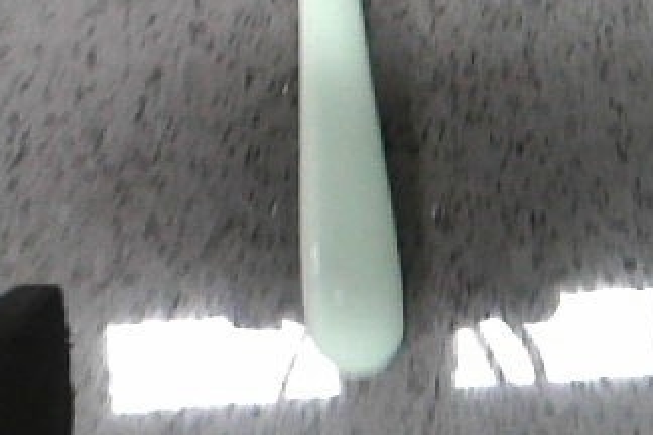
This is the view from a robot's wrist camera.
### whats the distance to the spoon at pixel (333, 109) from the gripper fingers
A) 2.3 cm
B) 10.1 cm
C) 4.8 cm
B)

